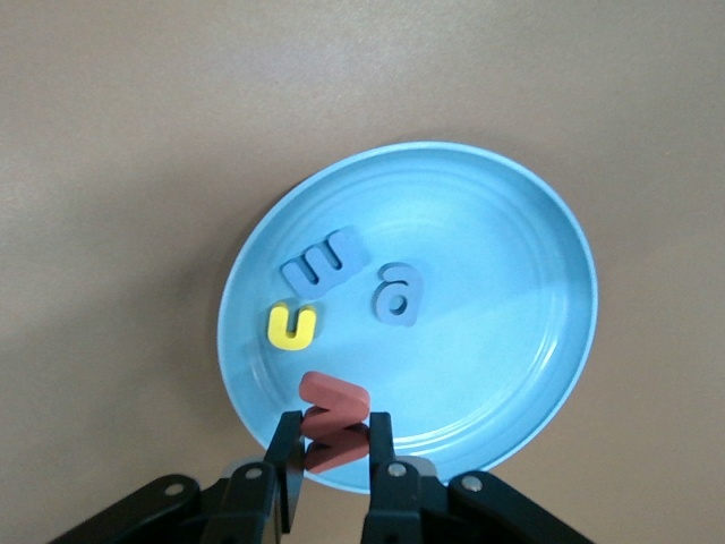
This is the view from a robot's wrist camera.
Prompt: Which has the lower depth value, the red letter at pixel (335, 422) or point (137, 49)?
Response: The red letter at pixel (335, 422).

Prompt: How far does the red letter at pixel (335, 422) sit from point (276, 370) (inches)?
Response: 3.8 inches.

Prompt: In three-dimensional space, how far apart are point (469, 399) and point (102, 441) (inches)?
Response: 8.3 inches.

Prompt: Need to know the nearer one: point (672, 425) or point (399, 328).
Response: Point (399, 328).

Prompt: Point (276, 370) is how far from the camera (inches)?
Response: 9.4 inches.

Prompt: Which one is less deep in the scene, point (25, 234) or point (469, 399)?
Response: Point (25, 234).

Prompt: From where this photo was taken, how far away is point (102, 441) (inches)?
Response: 9.5 inches.

